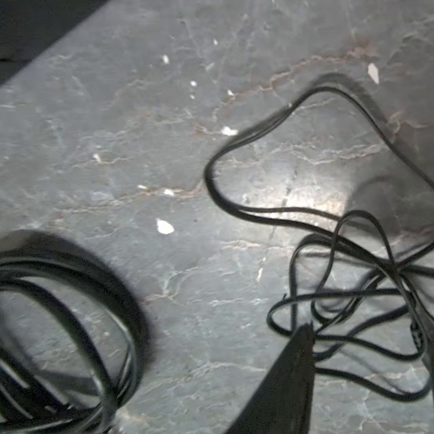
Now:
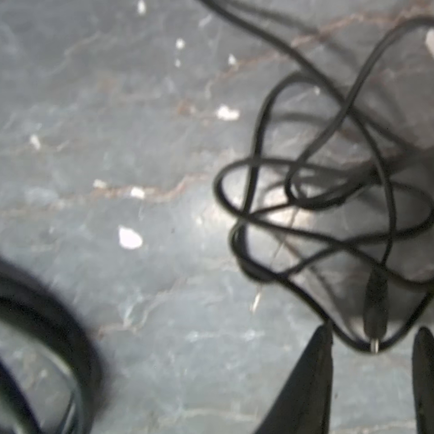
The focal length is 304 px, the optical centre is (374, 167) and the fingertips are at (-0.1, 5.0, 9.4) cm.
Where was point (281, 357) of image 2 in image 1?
[282, 318]
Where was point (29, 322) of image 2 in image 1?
[98, 291]
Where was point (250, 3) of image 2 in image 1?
[240, 52]
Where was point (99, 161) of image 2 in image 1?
[141, 170]
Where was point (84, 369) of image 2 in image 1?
[137, 330]
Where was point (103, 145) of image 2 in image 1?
[143, 158]
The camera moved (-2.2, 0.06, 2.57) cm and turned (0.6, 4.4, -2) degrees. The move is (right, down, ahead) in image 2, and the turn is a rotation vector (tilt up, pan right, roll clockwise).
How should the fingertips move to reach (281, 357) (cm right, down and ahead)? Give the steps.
In image 1: (282, 318)
Lens distortion: small
With the camera's turn undone = (282, 318) rotated by (-0.6, -4.4, 2) degrees = (250, 322)
Shift in y = 322 - 357 = -35 px
Pixels from centre = 322 - 167 = 155 px
Depth = (focal length · move down - pixels from centre · move ahead) / shift = (304 · 0.06 - 155 · 2.57) / (-35) = (18.24 - 398.35) / (-35) = -380.11 / (-35) = 10.9 cm
Right of the camera ≈ -3.3 cm
Down from the camera ≈ 6.4 cm
From the fingertips = (right, down, depth) - fingertips = (-3.3, 6.4, 10.9) - (-0.1, 5.0, 9.4) = (-3.2, 1.4, 1.5) cm
Between the fingers? no
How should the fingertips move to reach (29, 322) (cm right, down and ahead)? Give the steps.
In image 1: (98, 291)
Lens distortion: small
With the camera's turn undone = (98, 291) rotated by (-0.6, -4.4, 2) degrees = (46, 294)
Shift in y = 294 - 322 = -28 px
Pixels from centre = 294 - 167 = 127 px
Depth = (focal length · move down - pixels from centre · move ahead) / shift = (304 · 0.06 - 127 · 2.57) / (-28) = (18.24 - 326.39) / (-28) = -308.15 / (-28) = 11.0 cm
Right of the camera ≈ -12.5 cm
Down from the camera ≈ 5.3 cm
From the fingertips = (right, down, depth) - fingertips = (-12.5, 5.3, 11.0) - (-0.1, 5.0, 9.4) = (-12.4, 0.3, 1.6) cm
Between the fingers? no
